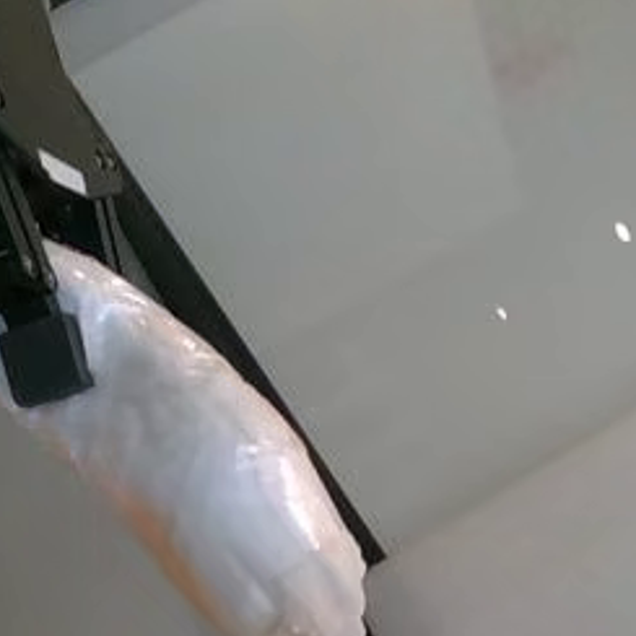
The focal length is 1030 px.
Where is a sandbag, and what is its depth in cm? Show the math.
Position in the image: (203, 463)
Edges: (107, 491), (235, 369)
Span in pixels = sqrt((235 - 107)^2 + (491 - 369)^2) = 177 px
True span ≈ 4.2 cm
Distance = focal length * true span / span in pixels = 1030 * 4.2 / 177 = 24.4 cm
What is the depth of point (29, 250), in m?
0.238
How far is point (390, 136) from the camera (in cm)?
132.3
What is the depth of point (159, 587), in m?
0.966
